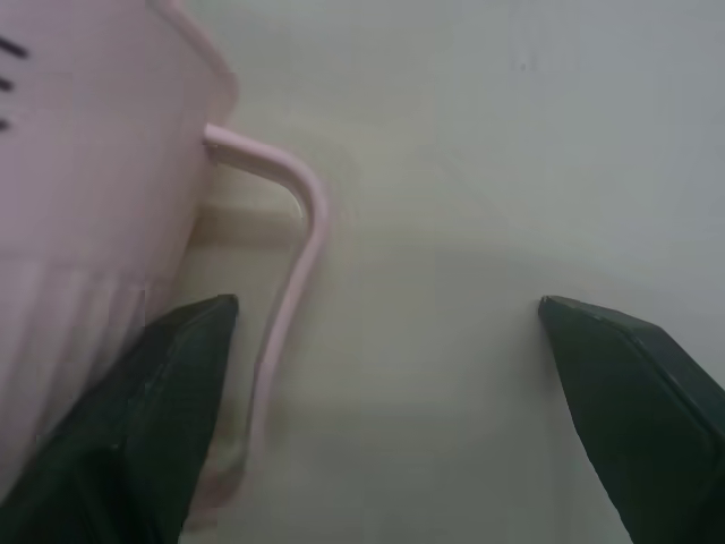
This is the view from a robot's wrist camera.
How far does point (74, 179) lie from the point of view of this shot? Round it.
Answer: 6 centimetres.
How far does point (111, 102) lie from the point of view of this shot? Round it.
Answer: 7 centimetres.
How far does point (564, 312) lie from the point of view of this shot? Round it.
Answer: 9 centimetres.
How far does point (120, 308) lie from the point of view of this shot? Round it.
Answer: 7 centimetres.
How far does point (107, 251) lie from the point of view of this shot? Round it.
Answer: 7 centimetres.
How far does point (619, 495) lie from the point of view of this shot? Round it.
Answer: 7 centimetres.
